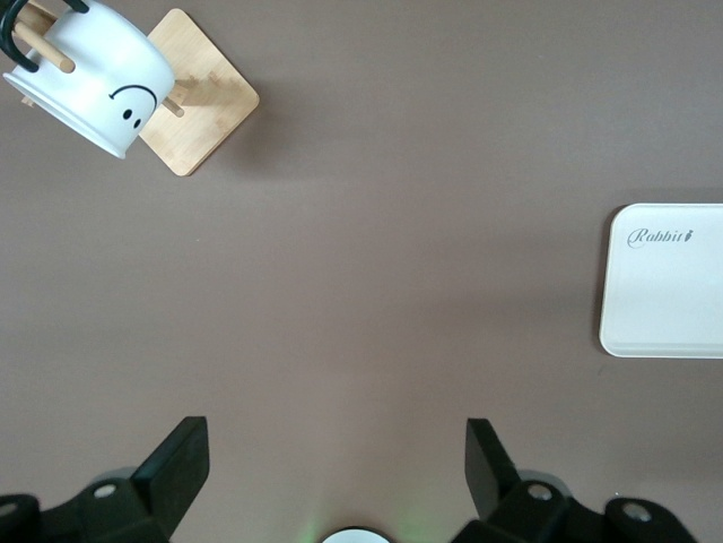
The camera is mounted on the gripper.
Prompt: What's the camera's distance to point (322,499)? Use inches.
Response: 28.0

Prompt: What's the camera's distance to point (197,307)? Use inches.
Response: 26.0

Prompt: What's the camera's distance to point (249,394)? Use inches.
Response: 26.8

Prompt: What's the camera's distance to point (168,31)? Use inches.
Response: 22.9

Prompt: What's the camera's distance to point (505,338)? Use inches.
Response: 25.5

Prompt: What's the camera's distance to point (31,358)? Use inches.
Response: 27.0

